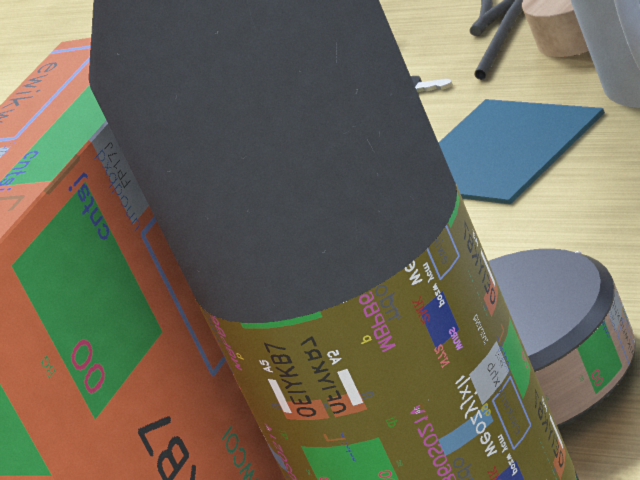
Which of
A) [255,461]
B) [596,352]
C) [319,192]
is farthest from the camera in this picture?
[596,352]

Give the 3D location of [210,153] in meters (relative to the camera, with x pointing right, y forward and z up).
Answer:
(-0.031, 0.606, 0.024)

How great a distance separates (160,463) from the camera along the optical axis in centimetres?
66.6

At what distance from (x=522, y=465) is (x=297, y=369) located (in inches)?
3.30

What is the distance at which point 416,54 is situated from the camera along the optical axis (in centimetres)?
113.6

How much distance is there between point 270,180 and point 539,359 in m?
0.214

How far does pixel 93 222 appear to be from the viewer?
64.7 cm

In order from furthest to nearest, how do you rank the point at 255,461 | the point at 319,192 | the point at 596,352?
1. the point at 596,352
2. the point at 255,461
3. the point at 319,192

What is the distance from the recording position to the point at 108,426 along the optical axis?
2.122 ft

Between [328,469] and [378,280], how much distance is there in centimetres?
7.0

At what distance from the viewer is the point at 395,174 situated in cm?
62.5

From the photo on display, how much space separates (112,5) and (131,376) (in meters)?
0.118

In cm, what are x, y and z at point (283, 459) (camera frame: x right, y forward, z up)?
(-1.2, 68.0, -6.9)

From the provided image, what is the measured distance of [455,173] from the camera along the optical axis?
100.3cm

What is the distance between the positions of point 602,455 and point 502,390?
0.130 metres

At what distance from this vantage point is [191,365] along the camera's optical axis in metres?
0.682

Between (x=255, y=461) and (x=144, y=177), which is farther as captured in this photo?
(x=255, y=461)

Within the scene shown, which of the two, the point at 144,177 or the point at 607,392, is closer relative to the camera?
the point at 144,177

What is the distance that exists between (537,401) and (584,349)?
11.2 cm

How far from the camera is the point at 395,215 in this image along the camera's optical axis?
0.627m

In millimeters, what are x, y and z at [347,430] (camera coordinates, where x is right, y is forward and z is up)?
(8, 653, -58)

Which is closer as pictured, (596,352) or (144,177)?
(144,177)

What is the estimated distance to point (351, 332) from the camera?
0.634 metres
